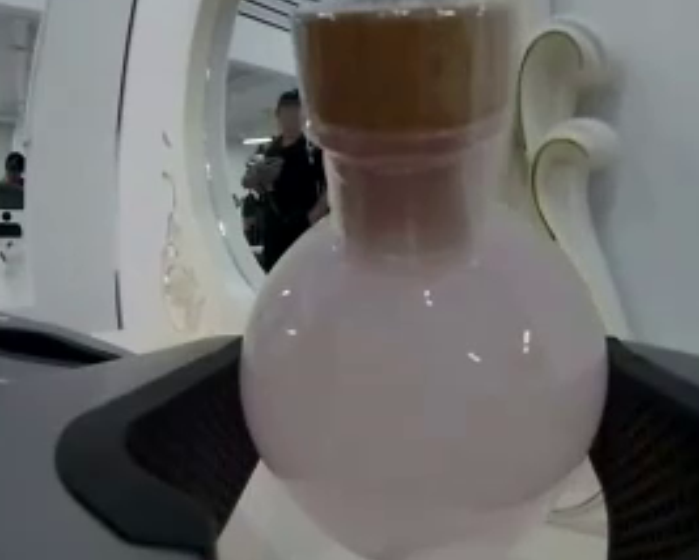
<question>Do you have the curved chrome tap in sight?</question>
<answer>no</answer>
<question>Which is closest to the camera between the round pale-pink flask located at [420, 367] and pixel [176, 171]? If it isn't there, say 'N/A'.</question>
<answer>round pale-pink flask located at [420, 367]</answer>
